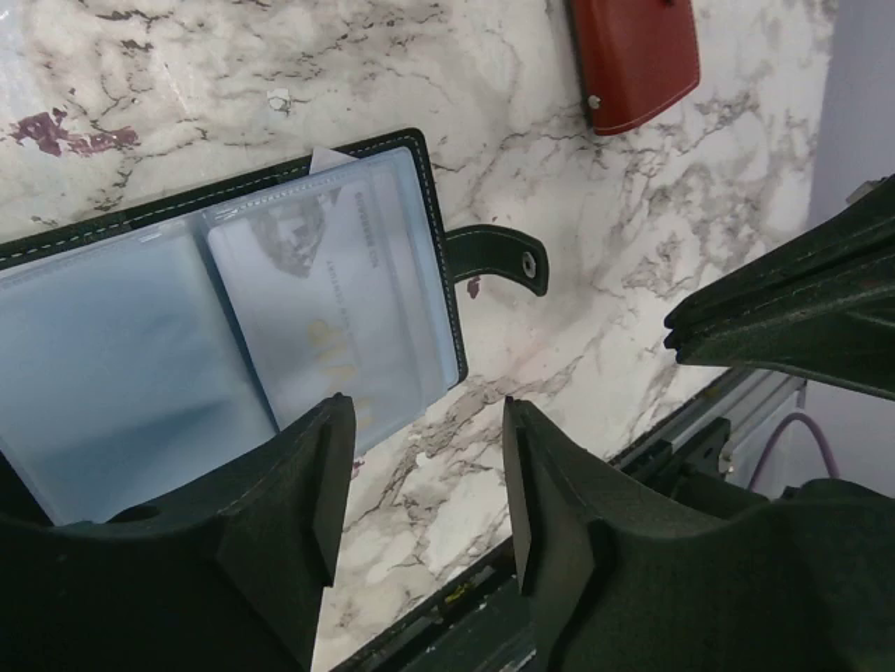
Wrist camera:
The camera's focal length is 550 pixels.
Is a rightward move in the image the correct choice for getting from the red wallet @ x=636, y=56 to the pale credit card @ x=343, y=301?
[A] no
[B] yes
[A] no
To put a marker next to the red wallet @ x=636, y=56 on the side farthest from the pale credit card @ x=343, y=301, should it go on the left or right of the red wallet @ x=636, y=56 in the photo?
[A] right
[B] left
[A] right
